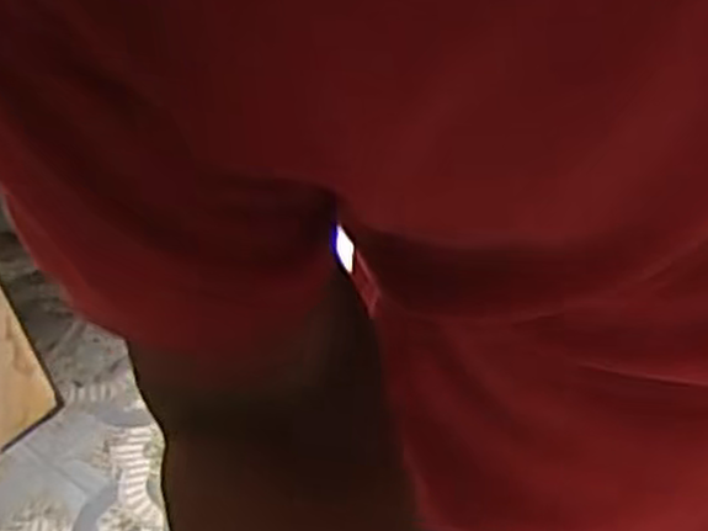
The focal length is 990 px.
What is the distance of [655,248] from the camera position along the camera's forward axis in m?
0.274

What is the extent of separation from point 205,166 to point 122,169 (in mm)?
24

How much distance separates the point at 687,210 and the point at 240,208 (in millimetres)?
125

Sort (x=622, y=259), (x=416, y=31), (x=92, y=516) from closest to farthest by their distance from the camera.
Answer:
(x=416, y=31)
(x=622, y=259)
(x=92, y=516)

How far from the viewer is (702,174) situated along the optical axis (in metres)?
0.249

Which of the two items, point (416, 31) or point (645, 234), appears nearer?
point (416, 31)

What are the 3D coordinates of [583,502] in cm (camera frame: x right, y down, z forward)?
(10.1, 10.5, 43.2)

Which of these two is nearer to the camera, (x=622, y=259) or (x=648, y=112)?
(x=648, y=112)

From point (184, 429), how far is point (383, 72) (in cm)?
18.9

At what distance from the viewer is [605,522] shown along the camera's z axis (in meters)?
0.437

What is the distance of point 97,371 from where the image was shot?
1674mm

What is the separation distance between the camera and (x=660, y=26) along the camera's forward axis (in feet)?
0.703

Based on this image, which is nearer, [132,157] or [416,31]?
[416,31]

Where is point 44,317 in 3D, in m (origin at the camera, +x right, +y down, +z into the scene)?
(-0.535, 0.090, 1.703)

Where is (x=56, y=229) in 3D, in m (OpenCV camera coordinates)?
(-0.094, -0.011, 0.312)

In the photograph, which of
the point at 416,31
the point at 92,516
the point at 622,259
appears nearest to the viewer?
the point at 416,31

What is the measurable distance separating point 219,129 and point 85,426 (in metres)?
1.419

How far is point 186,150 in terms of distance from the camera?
0.274 metres

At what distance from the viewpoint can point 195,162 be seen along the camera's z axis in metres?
0.278

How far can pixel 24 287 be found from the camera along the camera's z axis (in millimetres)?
1708

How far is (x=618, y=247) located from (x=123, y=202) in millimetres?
143

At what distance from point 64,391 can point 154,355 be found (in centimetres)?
135.1

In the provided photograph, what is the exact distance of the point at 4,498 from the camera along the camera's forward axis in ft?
5.010
